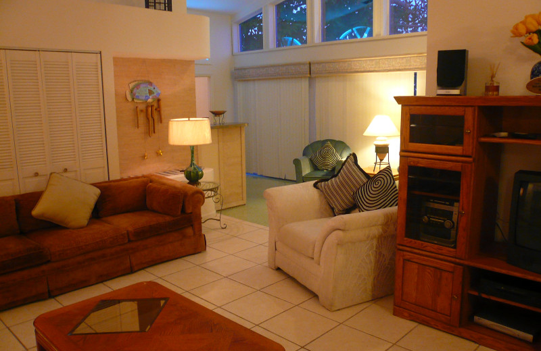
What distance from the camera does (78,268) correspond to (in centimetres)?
369

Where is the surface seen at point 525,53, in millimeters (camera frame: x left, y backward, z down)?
(-1545, -2824, -739)

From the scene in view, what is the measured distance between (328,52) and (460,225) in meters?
4.86

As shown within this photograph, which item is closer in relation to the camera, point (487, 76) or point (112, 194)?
point (487, 76)

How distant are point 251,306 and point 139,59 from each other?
317cm

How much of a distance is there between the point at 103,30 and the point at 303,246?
2900 mm

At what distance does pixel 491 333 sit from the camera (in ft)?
9.27

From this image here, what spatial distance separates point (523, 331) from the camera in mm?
2693

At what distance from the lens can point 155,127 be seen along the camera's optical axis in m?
5.43

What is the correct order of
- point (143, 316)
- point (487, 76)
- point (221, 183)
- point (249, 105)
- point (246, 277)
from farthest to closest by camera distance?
point (249, 105) → point (221, 183) → point (246, 277) → point (487, 76) → point (143, 316)

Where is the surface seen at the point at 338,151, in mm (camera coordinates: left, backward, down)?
(-957, -6574, -338)

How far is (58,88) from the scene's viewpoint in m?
4.37

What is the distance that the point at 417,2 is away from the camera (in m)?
6.12

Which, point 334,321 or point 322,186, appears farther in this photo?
point 322,186

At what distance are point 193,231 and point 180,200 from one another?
1.15ft

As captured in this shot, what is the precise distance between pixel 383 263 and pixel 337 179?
0.85 metres

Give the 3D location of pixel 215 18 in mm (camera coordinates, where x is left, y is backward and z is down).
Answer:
(1008, -8531, -2874)

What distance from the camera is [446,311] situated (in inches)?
116

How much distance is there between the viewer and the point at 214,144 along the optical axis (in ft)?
19.8

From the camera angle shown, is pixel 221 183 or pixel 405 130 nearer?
pixel 405 130

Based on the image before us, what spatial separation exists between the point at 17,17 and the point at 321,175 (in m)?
3.89

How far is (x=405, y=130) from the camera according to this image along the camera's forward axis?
119 inches

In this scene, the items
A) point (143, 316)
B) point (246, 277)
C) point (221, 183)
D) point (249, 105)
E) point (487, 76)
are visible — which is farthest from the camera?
point (249, 105)
